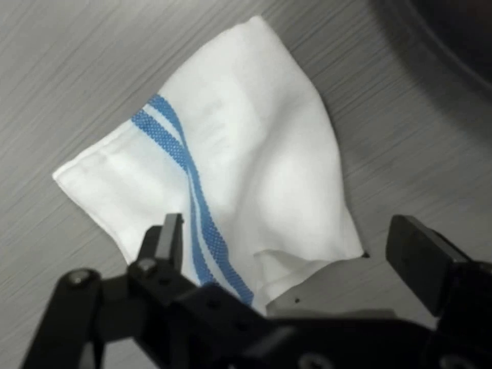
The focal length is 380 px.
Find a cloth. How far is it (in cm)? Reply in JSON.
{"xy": [220, 157], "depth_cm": 20.5}
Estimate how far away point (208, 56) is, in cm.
19.1
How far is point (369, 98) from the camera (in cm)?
20.7
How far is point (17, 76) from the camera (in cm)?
23.6
